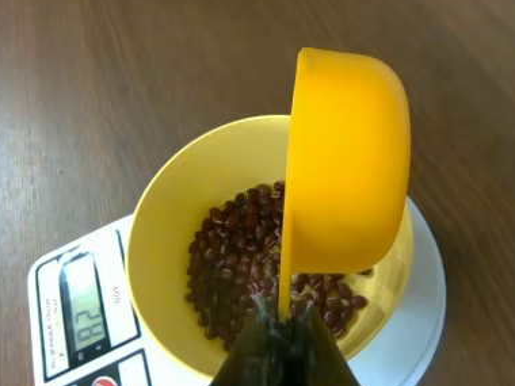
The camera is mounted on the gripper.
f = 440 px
The z-distance from the camera to the scoop at (347, 152) is 10.6 centimetres.
The estimated length of the scoop at (347, 152) is 6.0 centimetres.
Measured in 3D, the distance from the white scale at (100, 362) to the pale yellow bowl at (233, 160) is 12.4 centimetres.
